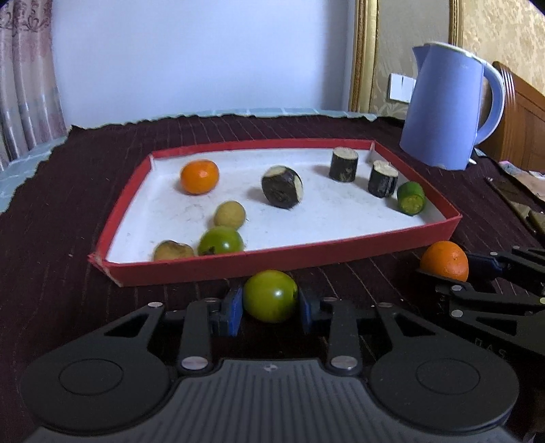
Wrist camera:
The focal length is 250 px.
> Relative to the camera, is point x=164, y=71 farther off than the dark-skinned cylinder chunk at pixel x=282, y=186? Yes or no?
Yes.
> Relative to the camera, is point x=401, y=198 farther off than the glossy green fruit at pixel x=220, y=240? Yes or no?
Yes.
> Relative to the camera, is point x=436, y=69 farther off than the shallow red cardboard tray at pixel x=289, y=254? Yes or no?
Yes.
> Relative to the camera, is the smooth blue kettle at pixel x=446, y=109 farther off than point x=424, y=405? Yes or no?
Yes.
